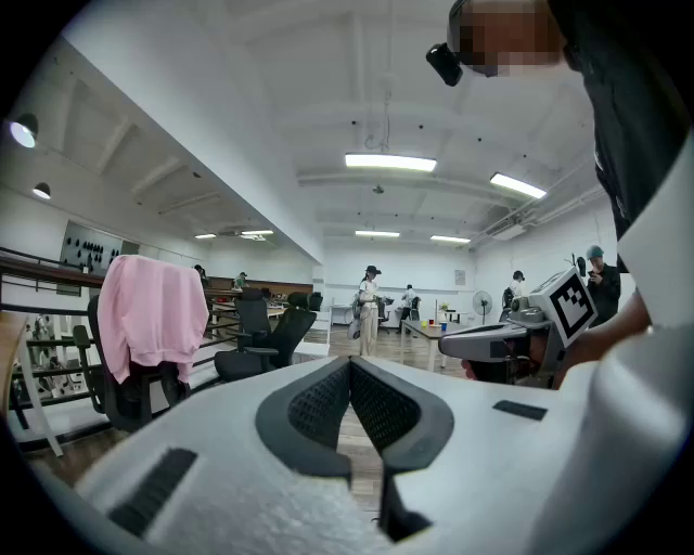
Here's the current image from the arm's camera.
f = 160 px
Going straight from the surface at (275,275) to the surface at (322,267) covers 1.9 m.
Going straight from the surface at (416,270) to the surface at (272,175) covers 5.3 m.
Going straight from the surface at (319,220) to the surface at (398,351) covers 4.4 m.
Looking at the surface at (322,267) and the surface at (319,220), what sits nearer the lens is the surface at (319,220).
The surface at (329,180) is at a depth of 3.3 m.
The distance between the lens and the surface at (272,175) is 2.4 m.
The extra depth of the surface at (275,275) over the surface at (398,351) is 2.4 m.
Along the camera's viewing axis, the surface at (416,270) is 5.7 m out.
